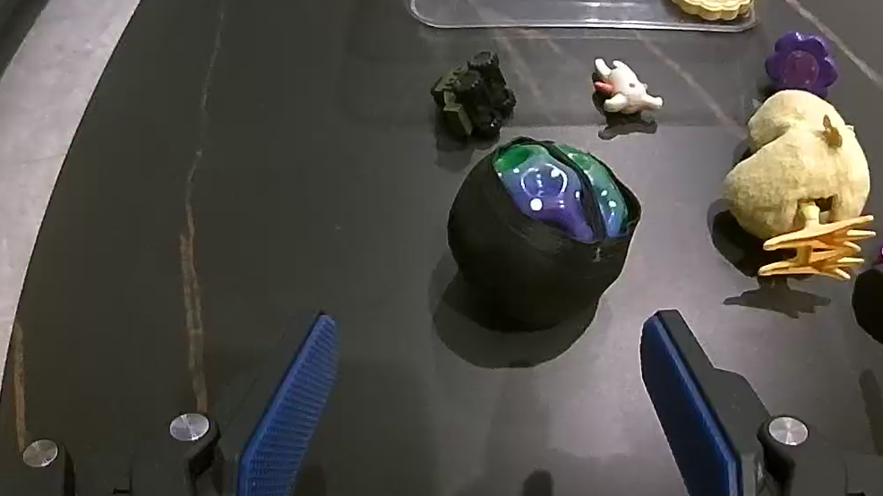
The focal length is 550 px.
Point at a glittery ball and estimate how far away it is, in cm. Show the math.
Position in the image: (541, 233)
Edge pixels: (457, 193), (619, 274)
Apparent span = √((619 − 457)² + (274 − 193)²) = 181 px
True span ≈ 5.8 cm
Distance = focal length × true span ÷ apparent span = 550 × 5.8 ÷ 181 = 17.6 cm
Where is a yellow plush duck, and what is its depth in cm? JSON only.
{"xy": [799, 170], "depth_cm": 18.8}
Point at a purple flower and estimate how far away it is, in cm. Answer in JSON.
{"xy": [802, 63], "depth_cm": 25.2}
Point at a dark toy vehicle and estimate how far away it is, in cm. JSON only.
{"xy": [474, 96], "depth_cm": 24.4}
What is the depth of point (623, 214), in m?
0.179
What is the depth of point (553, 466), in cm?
17.2
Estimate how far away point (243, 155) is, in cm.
25.9
